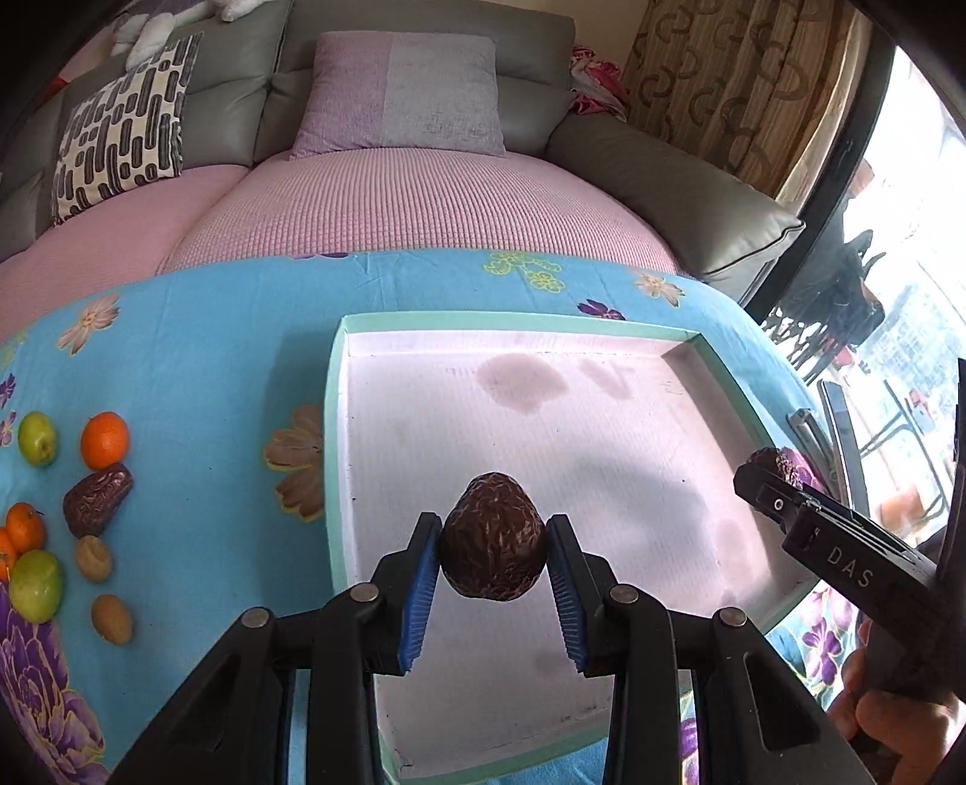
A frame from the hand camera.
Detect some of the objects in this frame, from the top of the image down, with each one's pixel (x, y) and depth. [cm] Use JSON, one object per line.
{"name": "pink cloth", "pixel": [380, 198], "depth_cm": 36.5}
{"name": "white shallow box", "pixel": [639, 434], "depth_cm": 23.1}
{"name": "brown nut", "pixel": [492, 545], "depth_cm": 10.4}

